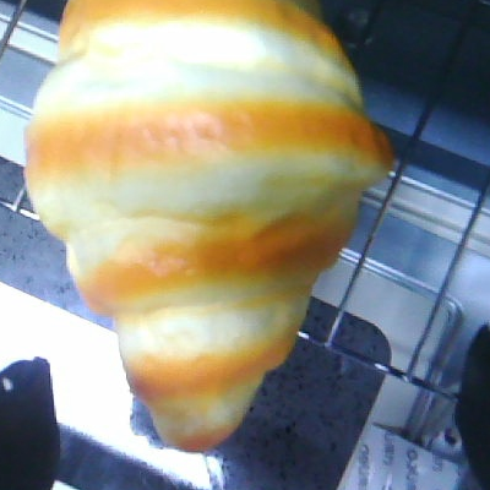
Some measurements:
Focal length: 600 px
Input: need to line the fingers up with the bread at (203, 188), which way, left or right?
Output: left
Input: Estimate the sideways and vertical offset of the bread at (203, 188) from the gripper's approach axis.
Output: 11 mm left / 38 mm up
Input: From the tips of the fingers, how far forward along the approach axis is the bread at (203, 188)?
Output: 15 mm
